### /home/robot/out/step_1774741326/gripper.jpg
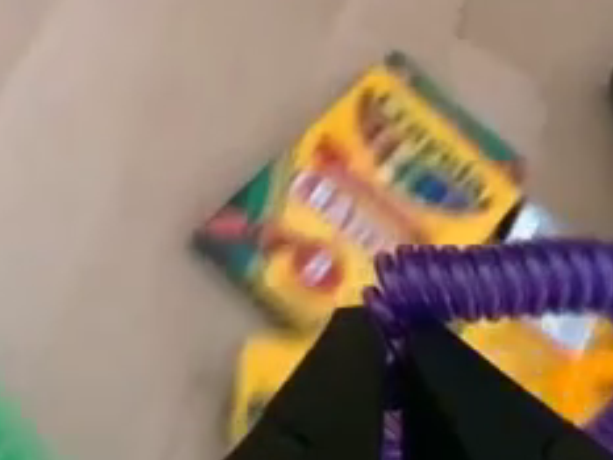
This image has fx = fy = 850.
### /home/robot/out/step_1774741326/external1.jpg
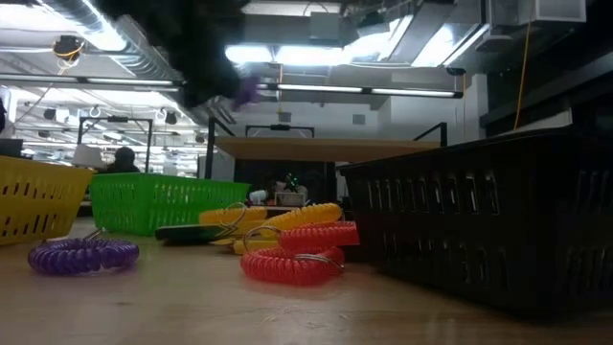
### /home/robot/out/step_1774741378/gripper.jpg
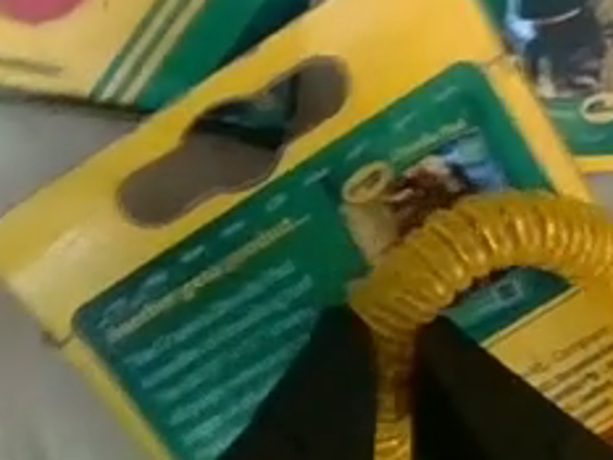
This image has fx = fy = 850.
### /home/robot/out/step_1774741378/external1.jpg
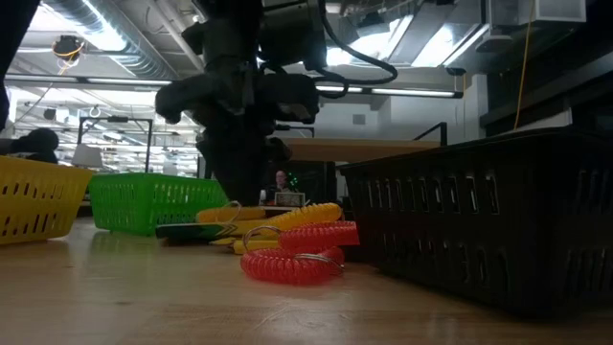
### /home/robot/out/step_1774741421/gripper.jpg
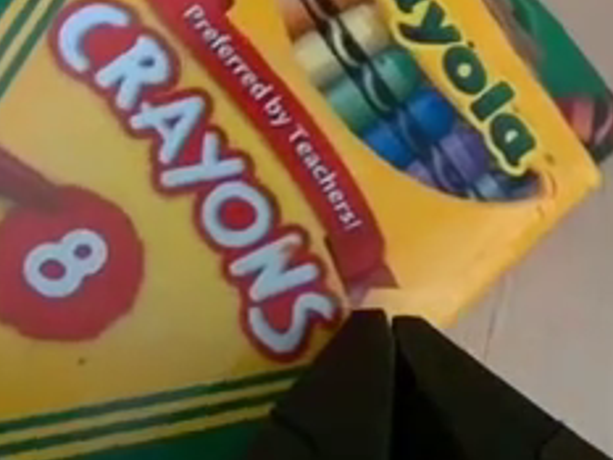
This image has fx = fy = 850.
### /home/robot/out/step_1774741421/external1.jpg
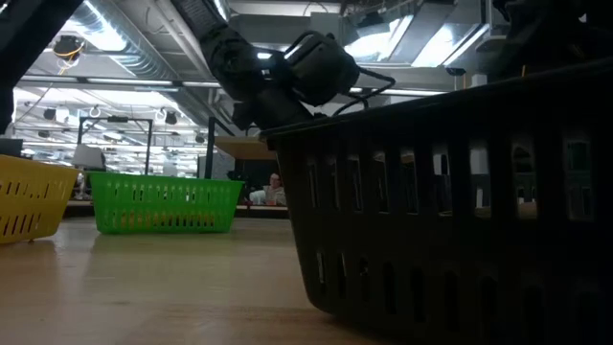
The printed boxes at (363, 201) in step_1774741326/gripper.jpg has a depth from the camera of 30.4 cm.
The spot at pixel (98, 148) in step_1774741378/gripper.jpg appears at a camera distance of 12.9 cm.
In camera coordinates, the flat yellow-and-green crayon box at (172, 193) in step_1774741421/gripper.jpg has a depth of 10.8 cm.
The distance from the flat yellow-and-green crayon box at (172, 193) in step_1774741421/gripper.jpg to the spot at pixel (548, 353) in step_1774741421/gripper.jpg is 7.6 cm.
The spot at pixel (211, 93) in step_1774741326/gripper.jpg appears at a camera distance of 31.6 cm.
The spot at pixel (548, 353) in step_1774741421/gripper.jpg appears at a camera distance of 14.9 cm.
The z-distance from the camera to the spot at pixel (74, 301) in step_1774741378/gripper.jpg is 11.0 cm.
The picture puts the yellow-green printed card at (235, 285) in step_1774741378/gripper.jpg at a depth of 11.1 cm.
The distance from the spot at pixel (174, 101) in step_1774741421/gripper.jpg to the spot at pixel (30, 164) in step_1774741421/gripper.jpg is 2.0 cm.
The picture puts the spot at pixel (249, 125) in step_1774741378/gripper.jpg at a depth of 11.1 cm.
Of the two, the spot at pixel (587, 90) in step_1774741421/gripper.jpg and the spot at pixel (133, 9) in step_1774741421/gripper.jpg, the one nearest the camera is the spot at pixel (133, 9) in step_1774741421/gripper.jpg.
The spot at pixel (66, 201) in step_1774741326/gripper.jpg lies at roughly 28.0 cm from the camera.
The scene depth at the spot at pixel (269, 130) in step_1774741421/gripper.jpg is 11.5 cm.
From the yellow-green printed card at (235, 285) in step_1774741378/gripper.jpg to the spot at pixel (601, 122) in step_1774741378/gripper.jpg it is 5.6 cm.
